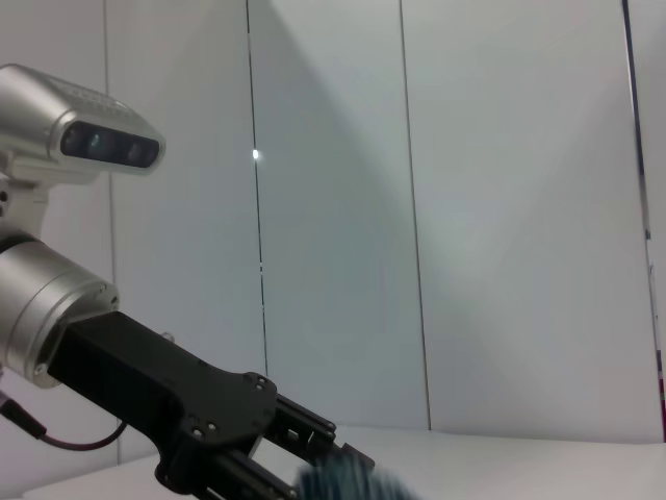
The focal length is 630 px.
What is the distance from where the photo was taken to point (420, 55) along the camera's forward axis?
1.139 m

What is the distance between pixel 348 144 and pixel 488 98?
0.282m

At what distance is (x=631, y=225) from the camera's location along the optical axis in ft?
3.154

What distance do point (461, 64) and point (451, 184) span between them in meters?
0.209

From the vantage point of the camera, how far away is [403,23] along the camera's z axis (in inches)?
45.57

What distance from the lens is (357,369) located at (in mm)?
1213

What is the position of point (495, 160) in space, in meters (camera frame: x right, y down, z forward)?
(0.264, -0.153, 1.069)

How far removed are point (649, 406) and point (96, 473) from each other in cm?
85.3

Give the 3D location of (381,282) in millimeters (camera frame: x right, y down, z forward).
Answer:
(78, 59, 1184)

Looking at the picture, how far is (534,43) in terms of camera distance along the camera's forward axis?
1035 millimetres

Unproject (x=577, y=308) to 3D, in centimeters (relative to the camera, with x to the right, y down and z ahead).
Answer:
(37.5, 9.1, 100.2)

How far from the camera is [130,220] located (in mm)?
1064

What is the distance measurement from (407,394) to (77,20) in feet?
2.773

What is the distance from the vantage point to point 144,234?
1.084 m

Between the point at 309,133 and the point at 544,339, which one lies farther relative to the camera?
the point at 309,133

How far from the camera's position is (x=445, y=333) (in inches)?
43.94

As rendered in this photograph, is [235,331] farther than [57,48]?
Yes

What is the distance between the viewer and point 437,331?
1.124 metres

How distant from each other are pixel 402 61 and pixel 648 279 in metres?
0.562

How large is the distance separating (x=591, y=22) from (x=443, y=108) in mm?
265

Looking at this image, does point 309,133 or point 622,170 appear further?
point 309,133
